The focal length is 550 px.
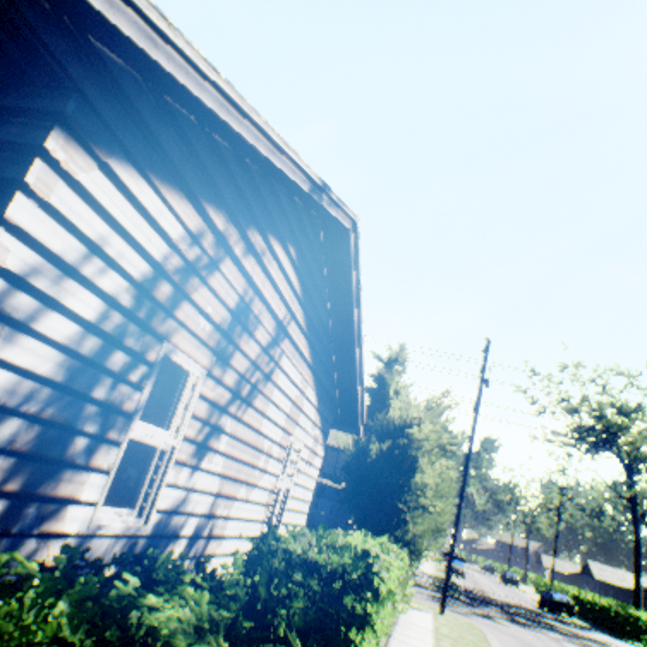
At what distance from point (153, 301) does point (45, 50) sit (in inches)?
83.7

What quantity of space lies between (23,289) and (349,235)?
5835 millimetres

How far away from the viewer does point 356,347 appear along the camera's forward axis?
10753mm

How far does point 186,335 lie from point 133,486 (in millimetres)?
8754

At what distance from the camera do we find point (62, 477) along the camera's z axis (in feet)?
13.0

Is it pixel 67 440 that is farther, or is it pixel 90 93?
pixel 67 440

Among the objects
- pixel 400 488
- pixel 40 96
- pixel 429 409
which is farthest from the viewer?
pixel 429 409

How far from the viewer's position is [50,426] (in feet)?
12.2

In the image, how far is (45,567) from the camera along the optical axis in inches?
122

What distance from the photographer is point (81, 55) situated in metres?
3.15

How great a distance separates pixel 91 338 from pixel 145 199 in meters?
1.11

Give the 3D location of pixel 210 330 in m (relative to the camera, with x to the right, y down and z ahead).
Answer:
(-1.19, 0.04, 5.69)

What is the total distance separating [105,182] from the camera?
3.64m

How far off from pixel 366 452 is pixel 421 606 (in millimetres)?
10277

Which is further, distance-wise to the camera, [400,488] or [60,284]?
[400,488]

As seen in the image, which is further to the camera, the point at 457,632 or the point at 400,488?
the point at 457,632

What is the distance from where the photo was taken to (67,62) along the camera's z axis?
307cm

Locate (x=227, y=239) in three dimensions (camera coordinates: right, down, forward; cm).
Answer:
(-101, -90, 560)

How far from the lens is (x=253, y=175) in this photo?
19.2 ft

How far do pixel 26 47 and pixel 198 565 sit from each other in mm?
3630

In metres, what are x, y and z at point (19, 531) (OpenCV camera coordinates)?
(-1.99, 1.33, 3.68)

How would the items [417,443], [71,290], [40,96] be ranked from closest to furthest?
[40,96] → [71,290] → [417,443]

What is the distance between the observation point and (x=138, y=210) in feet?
13.3
